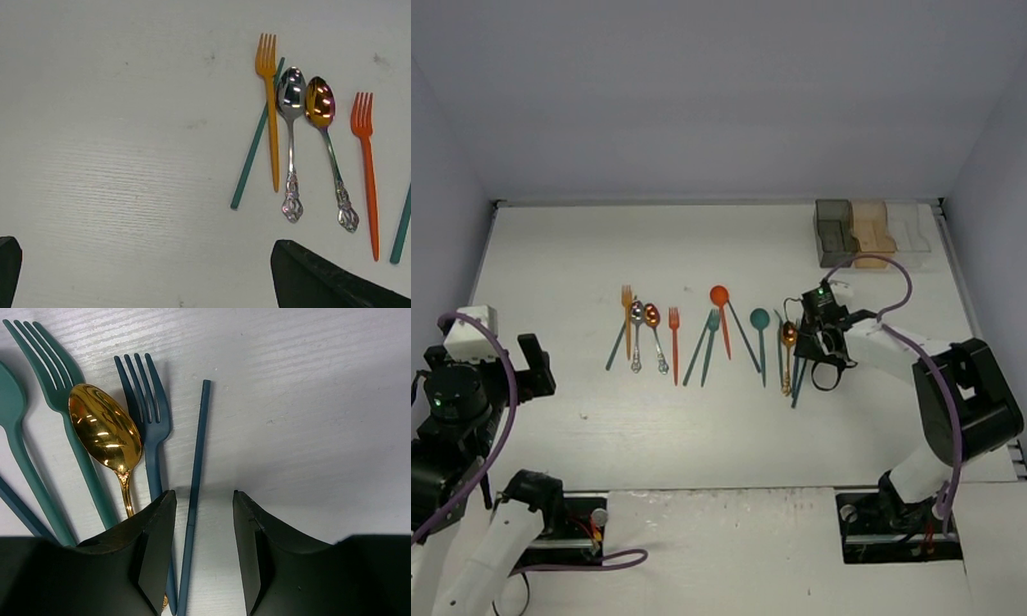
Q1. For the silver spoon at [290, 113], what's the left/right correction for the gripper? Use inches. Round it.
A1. Right: 5 inches.

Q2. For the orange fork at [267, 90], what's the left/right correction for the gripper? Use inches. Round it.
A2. Right: 5 inches.

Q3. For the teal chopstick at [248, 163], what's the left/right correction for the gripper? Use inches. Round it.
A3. Right: 4 inches.

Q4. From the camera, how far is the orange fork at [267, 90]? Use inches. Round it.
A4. 18 inches.

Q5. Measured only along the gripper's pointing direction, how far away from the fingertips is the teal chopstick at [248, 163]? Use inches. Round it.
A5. 9 inches.

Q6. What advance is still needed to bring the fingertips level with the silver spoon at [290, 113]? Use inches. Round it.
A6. 11 inches.

